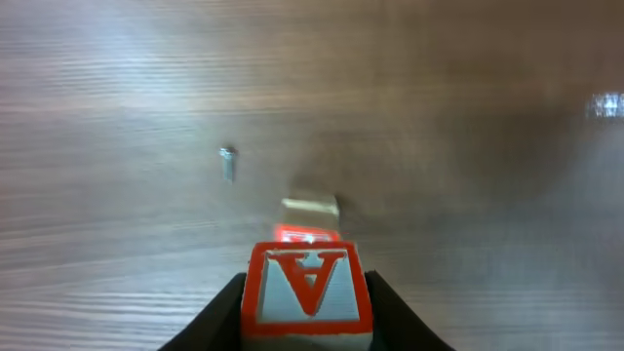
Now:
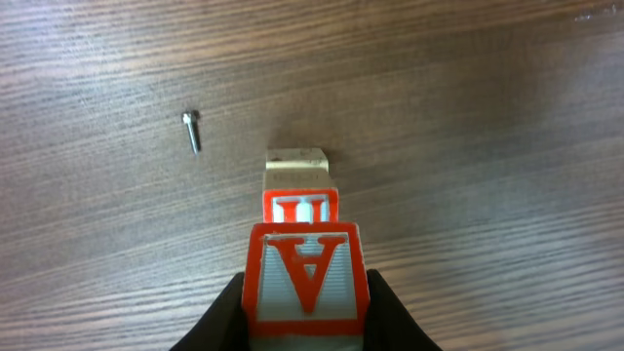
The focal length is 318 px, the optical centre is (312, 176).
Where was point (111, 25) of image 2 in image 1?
[177, 72]
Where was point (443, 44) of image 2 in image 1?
[453, 118]
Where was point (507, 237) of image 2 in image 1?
[499, 299]
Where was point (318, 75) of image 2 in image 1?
[340, 131]
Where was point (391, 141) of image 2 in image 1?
[398, 196]
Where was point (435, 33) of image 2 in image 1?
[447, 109]
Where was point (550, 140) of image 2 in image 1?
[547, 215]
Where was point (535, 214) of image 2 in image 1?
[529, 282]
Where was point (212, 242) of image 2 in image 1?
[227, 261]
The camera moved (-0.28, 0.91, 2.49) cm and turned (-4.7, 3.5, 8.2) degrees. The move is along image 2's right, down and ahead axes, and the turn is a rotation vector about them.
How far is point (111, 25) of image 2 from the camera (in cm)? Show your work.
In image 1: (177, 72)
Lens distortion: small
With the camera's turn undone = (177, 72) rotated by (4.7, -3.5, -8.2) degrees = (133, 62)
Shift in y = 62 − 25 = 37 px
Pixels from centre = 62 − 176 = -114 px
Depth = (focal length × move down − pixels from centre × move ahead) ÷ shift = (318 × 0.91 − (-114) × 2.49) ÷ 37 = (289.38 − (-283.86)) ÷ 37 = 573.24 ÷ 37 = 15.5 cm
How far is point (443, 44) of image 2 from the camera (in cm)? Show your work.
In image 1: (453, 118)
Lens distortion: small
With the camera's turn undone = (453, 118) rotated by (4.7, -3.5, -8.2) degrees = (422, 74)
Shift in y = 74 − 44 = 30 px
Pixels from centre = 74 − 176 = -102 px
Depth = (focal length × move down − pixels from centre × move ahead) ÷ shift = (318 × 0.91 − (-102) × 2.49) ÷ 30 = (289.38 − (-253.98)) ÷ 30 = 543.36 ÷ 30 = 18.1 cm
